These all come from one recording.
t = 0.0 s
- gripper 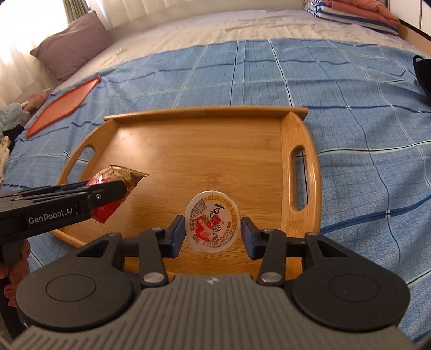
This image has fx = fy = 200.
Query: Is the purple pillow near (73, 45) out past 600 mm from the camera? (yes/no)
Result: Yes.
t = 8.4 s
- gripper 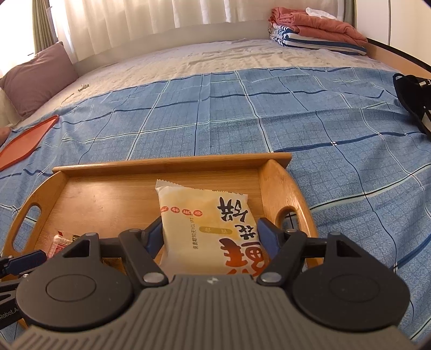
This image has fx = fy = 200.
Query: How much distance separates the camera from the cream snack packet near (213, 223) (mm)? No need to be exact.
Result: Roughly 144 mm.
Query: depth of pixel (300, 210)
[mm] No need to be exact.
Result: Roughly 162 mm.
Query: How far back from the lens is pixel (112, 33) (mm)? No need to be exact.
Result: Roughly 1075 mm.
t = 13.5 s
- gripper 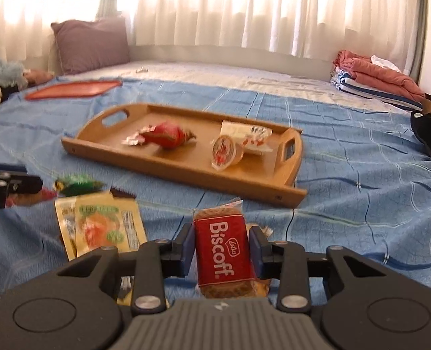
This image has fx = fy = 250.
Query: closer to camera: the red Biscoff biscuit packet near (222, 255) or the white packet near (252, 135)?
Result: The red Biscoff biscuit packet.
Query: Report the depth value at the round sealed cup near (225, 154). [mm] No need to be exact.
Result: Roughly 343 mm.
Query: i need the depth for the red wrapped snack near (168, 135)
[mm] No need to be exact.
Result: Roughly 365 mm.
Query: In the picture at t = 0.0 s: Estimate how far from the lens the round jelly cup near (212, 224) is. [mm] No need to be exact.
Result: Roughly 137 mm.
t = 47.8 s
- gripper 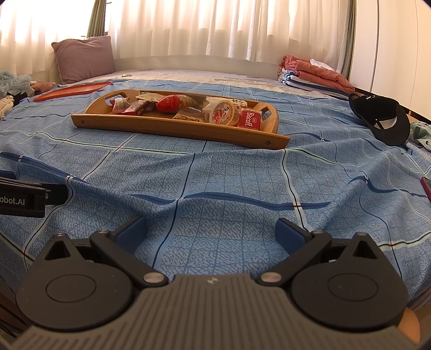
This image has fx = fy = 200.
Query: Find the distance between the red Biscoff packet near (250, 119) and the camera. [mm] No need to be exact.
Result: Roughly 322 mm.
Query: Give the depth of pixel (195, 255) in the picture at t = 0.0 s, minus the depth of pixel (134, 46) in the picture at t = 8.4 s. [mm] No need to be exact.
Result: -987 mm.
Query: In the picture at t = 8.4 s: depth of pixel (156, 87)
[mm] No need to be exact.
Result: Roughly 547 mm.
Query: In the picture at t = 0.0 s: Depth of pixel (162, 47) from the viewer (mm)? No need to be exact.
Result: Roughly 697 mm.
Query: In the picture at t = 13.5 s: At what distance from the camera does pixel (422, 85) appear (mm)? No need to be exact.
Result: Roughly 1105 mm.
